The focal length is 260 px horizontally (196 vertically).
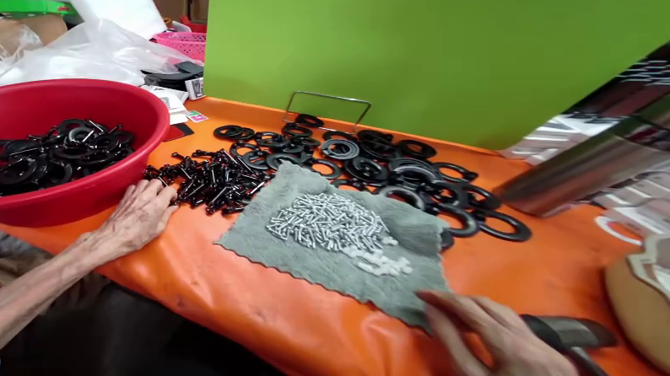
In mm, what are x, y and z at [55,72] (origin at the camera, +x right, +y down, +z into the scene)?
(-526, -305, 325)

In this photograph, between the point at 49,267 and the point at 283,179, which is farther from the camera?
the point at 283,179

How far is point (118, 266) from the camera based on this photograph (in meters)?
0.264

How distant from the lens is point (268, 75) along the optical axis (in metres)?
0.544

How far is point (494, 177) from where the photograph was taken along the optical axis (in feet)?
2.124

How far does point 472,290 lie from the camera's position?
1.405 ft

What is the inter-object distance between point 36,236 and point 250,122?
0.461 meters

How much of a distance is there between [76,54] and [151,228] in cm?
55.3

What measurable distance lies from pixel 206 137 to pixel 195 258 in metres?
0.287

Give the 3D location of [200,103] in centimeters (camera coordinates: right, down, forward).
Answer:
(-27.3, -25.2, 55.0)

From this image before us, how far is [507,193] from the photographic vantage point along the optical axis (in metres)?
0.587

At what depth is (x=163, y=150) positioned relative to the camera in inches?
15.74

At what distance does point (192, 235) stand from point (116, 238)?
10.8 cm

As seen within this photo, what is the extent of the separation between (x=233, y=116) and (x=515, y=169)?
1.676 ft

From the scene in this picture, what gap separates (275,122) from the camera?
1.862 feet

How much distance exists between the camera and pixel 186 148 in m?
0.421

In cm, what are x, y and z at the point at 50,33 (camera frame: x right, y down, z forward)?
(-65.4, -51.6, 36.8)

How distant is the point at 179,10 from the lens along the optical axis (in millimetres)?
1279

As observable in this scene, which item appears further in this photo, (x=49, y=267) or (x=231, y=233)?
(x=231, y=233)

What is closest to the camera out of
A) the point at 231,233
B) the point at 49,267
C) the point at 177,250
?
the point at 49,267

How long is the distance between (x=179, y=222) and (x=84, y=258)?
13.9 cm

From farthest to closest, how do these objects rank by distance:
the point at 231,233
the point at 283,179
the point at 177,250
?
the point at 283,179 → the point at 231,233 → the point at 177,250

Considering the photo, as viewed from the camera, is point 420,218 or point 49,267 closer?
point 49,267
